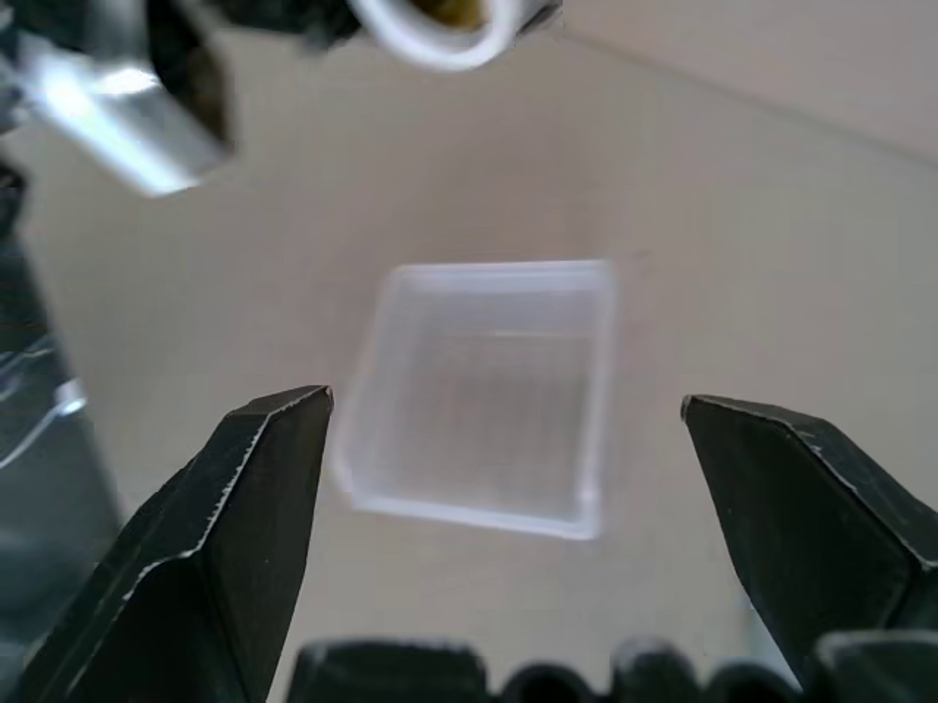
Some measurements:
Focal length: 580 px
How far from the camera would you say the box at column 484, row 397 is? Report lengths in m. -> Somewhere near 0.287 m.
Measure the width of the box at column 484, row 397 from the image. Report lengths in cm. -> Probably around 13.4 cm.
